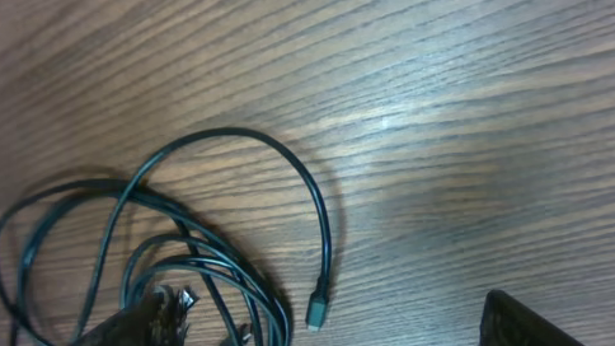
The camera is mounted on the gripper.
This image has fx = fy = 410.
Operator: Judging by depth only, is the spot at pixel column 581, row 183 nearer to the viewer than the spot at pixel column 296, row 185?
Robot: Yes.
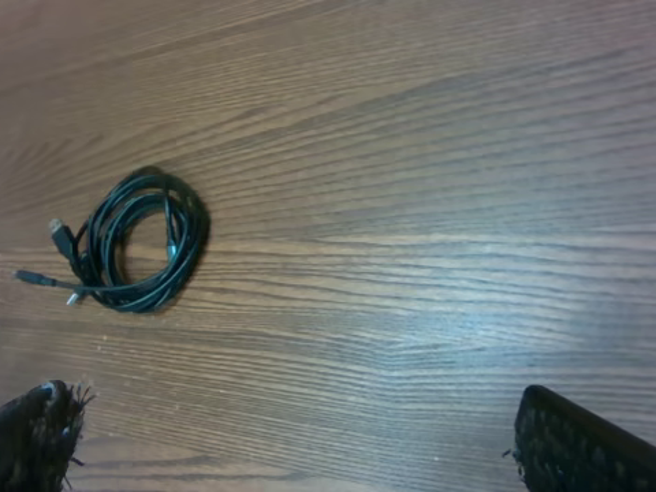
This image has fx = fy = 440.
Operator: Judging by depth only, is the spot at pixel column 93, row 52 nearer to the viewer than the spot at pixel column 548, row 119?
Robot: No.
